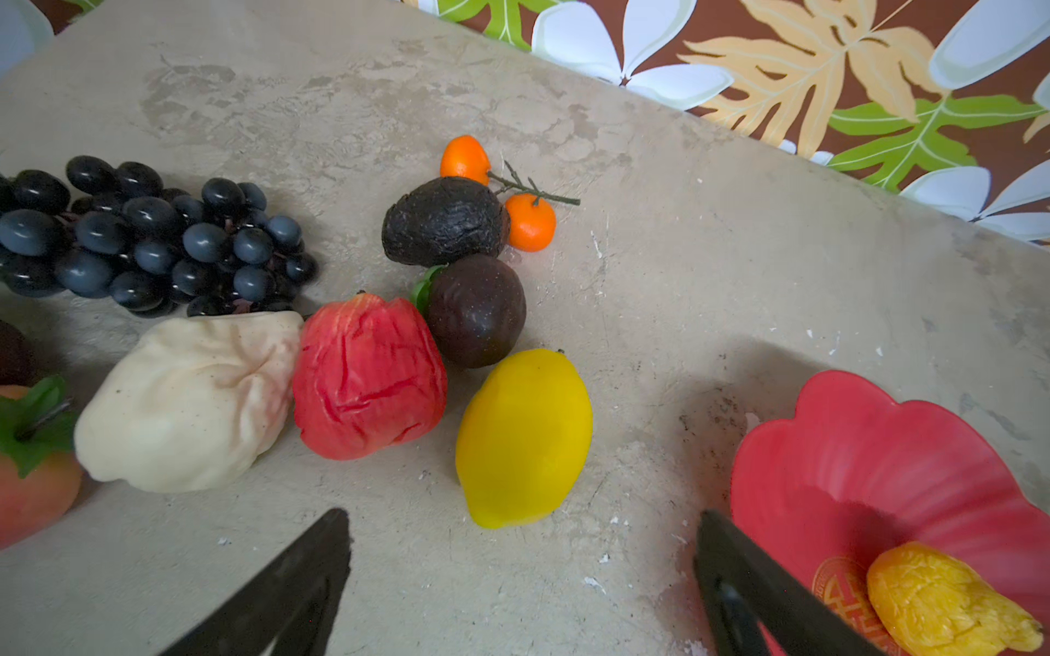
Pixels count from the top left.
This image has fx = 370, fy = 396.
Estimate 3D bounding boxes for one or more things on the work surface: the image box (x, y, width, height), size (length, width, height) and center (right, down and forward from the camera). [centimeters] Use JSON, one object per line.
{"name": "red wrinkled fruit", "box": [292, 293, 155, 167], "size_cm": [6.3, 5.9, 6.9], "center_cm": [-7.4, 2.8, 18.3]}

